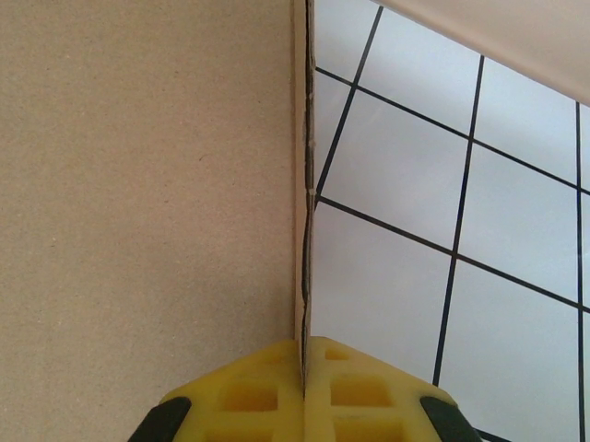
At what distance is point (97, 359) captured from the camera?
0.514 ft

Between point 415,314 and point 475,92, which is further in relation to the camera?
point 475,92

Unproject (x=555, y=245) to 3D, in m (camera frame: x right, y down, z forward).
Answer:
(0.191, 0.015, 0.264)

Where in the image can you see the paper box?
(148,184)

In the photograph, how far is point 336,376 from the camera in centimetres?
7.1

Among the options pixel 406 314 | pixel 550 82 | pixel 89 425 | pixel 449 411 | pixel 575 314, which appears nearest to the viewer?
pixel 449 411

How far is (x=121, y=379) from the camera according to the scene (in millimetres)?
155

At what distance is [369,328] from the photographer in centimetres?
20.9

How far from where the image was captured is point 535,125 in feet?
1.00

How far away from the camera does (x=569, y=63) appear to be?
32.9 centimetres

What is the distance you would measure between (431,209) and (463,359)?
9.7 centimetres

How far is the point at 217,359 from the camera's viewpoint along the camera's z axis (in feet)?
0.51

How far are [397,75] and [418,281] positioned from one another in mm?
164

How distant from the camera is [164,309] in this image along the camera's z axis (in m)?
0.16

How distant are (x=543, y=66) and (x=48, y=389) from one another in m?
0.44

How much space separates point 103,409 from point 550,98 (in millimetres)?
401

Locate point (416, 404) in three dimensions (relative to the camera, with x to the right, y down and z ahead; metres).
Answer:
(0.020, 0.030, 0.060)
